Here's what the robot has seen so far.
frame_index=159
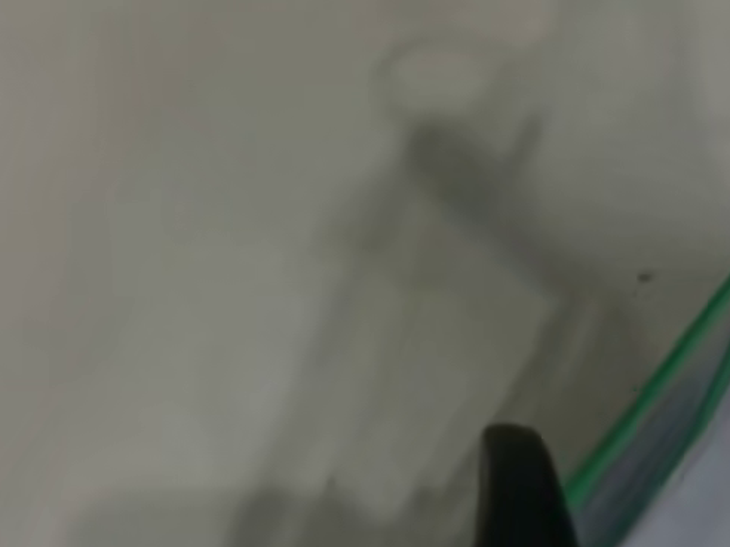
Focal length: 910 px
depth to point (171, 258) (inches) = 13
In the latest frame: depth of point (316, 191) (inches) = 14
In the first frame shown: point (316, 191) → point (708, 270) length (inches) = 6
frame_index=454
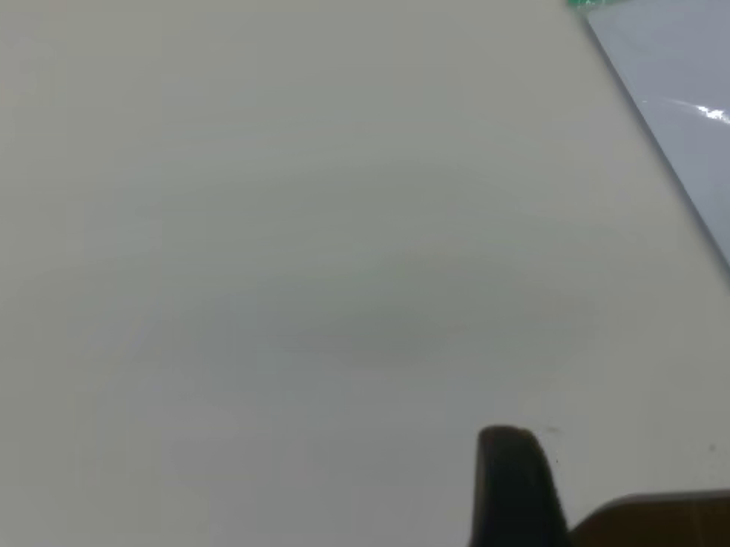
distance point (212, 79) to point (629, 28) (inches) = 10
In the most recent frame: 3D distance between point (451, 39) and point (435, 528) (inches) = 12
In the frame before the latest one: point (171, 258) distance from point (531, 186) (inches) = 6
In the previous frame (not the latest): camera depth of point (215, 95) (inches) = 14
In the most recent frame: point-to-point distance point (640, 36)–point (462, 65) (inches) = 4
